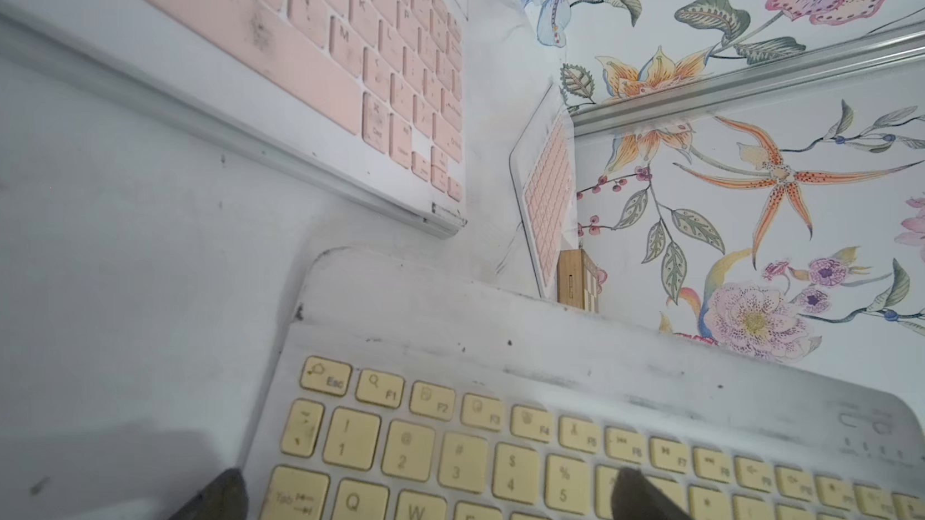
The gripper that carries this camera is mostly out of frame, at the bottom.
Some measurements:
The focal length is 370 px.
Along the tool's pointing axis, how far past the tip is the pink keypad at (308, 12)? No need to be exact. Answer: 8 cm
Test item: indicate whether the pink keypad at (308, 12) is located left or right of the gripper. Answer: left
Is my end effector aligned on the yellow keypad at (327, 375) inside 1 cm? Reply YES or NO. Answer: NO
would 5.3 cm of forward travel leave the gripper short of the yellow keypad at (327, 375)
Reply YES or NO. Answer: NO
